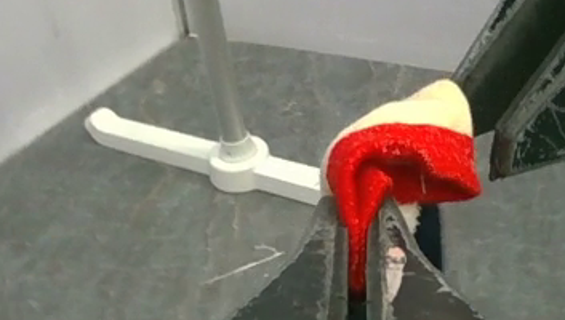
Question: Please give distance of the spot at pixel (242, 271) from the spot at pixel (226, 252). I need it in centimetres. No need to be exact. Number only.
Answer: 3

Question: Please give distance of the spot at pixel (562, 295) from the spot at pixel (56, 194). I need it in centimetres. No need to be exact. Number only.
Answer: 46

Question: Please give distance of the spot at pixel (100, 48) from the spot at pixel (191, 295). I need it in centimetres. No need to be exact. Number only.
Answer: 43

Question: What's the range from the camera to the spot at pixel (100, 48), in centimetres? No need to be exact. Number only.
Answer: 87

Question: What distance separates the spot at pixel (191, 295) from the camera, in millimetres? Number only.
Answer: 552

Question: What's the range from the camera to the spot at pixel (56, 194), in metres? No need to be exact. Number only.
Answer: 0.69

